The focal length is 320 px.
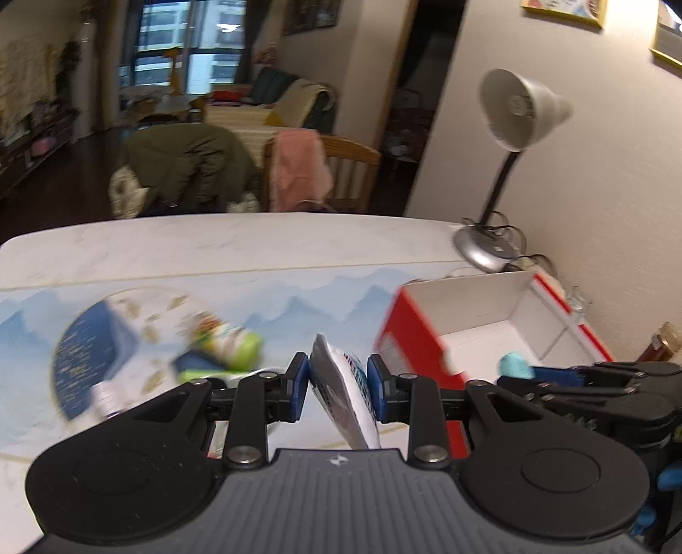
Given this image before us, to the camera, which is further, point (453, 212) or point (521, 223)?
point (453, 212)

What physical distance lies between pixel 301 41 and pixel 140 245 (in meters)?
3.074

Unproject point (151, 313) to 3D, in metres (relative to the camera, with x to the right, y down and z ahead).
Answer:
(-0.249, 0.038, 0.376)

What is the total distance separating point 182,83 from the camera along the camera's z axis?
346.9 centimetres

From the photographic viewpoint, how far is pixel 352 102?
1853 millimetres

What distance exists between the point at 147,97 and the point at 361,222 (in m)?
2.988

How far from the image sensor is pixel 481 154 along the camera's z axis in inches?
35.48

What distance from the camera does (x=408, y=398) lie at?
0.332ft

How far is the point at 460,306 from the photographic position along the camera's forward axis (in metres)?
0.417

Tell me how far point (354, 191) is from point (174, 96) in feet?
11.474

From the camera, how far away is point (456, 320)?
17.19 inches

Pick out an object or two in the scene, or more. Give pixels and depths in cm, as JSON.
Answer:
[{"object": "glossy white tube", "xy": [348, 401], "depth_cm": 11.8}]

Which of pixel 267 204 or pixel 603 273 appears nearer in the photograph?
pixel 603 273

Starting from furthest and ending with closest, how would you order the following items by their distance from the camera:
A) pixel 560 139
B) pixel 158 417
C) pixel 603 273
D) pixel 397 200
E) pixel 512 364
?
pixel 397 200 > pixel 560 139 > pixel 603 273 > pixel 512 364 > pixel 158 417

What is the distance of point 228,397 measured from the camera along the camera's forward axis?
0.308 feet

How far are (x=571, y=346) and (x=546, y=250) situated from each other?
17.59 inches

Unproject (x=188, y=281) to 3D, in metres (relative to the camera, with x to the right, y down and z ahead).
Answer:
(-0.220, -0.005, 0.435)

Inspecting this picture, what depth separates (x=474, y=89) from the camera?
86.4 cm
